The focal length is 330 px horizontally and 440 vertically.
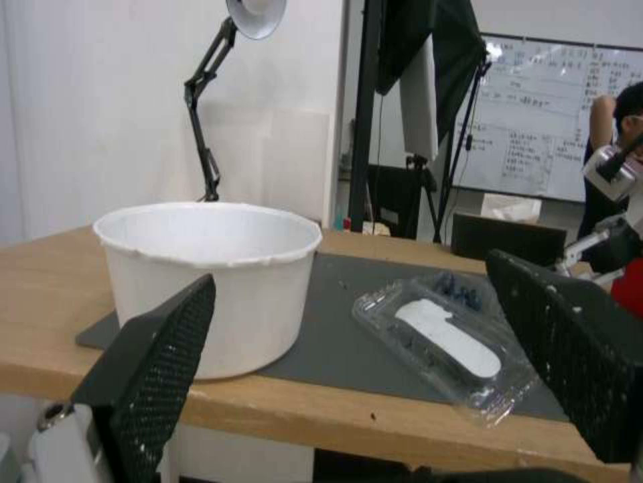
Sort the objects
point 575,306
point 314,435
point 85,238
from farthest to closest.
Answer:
point 85,238 → point 314,435 → point 575,306

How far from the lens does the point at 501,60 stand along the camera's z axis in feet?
8.53

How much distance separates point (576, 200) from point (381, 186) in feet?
5.40

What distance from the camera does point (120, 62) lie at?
34.88 inches

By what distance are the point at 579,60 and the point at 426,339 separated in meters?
3.14

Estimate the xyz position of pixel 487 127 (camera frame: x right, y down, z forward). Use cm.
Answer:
(137.9, -72.9, 268.8)

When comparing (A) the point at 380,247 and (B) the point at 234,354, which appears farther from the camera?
(A) the point at 380,247

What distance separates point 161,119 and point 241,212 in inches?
24.02

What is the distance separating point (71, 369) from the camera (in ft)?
0.93

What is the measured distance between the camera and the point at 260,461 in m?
1.08

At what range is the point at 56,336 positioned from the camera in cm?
32.4

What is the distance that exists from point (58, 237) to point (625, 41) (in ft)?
11.88

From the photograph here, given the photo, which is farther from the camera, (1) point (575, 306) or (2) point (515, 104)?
(2) point (515, 104)

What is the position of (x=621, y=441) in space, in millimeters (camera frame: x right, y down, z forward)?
(64, 31, 69)

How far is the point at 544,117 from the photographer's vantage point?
2635 millimetres

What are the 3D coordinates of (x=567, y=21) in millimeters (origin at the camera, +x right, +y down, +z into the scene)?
(1925, -1312, 2513)

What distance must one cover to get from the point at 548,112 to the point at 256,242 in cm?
302.9

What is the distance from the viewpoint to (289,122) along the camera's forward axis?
33.12 inches

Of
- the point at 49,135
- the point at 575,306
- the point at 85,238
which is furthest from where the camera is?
the point at 49,135

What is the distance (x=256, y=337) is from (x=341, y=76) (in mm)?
807

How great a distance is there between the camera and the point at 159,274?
9.69 inches

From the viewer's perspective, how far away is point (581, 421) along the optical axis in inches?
3.06
